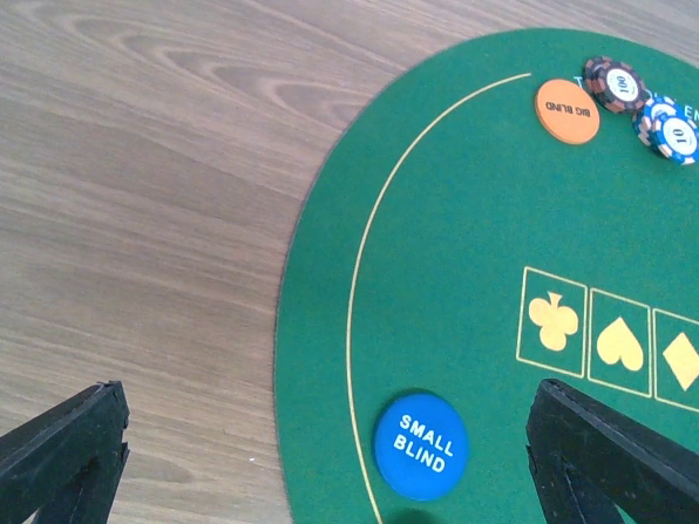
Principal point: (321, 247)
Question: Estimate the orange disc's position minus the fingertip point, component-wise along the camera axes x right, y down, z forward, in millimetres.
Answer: (166, -128, 216)

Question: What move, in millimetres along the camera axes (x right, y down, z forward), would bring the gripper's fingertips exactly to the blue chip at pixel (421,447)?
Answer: (47, 62, 126)

